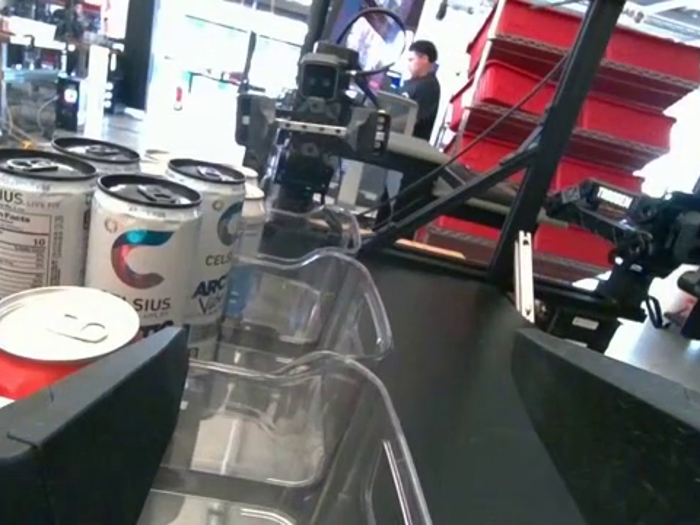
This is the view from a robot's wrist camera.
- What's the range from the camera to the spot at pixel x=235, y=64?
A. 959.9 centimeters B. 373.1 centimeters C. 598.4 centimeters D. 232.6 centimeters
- B. 373.1 centimeters
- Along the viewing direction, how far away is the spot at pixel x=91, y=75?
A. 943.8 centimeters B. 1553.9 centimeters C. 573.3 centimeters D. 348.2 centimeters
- D. 348.2 centimeters
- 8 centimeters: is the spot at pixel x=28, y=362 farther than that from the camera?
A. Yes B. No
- A. Yes
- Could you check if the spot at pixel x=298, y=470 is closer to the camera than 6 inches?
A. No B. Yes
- A. No
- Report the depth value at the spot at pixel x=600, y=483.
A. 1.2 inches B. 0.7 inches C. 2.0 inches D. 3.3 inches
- D. 3.3 inches
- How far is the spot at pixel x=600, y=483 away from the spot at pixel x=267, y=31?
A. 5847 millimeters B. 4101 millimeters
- B. 4101 millimeters
